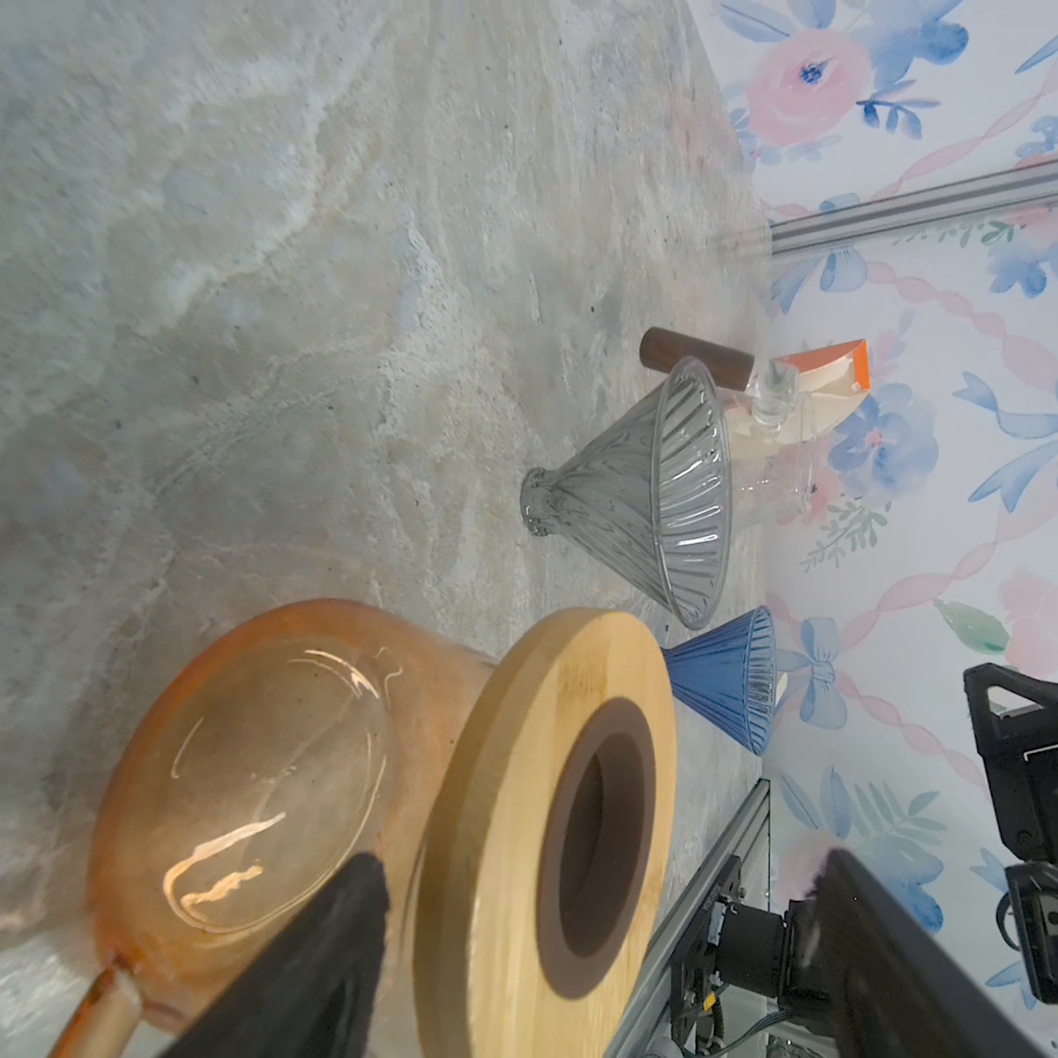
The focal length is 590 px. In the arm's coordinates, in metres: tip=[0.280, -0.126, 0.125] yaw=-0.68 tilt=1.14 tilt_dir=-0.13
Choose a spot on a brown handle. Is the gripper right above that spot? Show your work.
Brown handle: at (91, 1019)
Going straight down, the gripper lands at: (501, 857)
Error right in the image: about -0.018 m
Error up in the image: about -0.046 m
Image right, in the arm's axes = (cos(yaw), sin(yaw)) = (cos(-0.68), sin(-0.68)) = (0.778, -0.629)
Image up, in the arm's axes = (-sin(yaw), cos(yaw)) = (0.629, 0.778)
Move = error right * image right + error up * image up = -0.018 * (0.778, -0.629) + (-0.046) * (0.629, 0.778) = (-0.043, -0.024) m
New position = tip + move = (0.280, -0.126) + (-0.043, -0.024) = (0.237, -0.150) m
Length of the move = sqrt((-0.043)^2 + (-0.024)^2) = 0.049 m
Lined up (within 0.02 m)? 0.049 >= 0.02, so no
